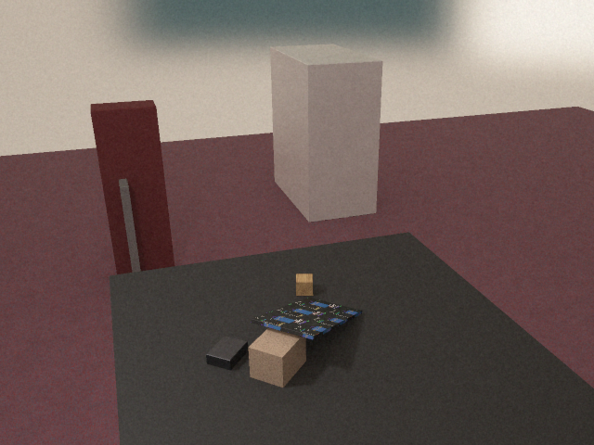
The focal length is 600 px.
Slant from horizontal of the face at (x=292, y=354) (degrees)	89
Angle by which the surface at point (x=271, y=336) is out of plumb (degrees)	90
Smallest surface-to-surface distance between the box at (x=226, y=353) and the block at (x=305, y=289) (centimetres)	17.4
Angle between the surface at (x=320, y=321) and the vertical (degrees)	72
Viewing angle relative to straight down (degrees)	67
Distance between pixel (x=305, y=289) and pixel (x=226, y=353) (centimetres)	22.1
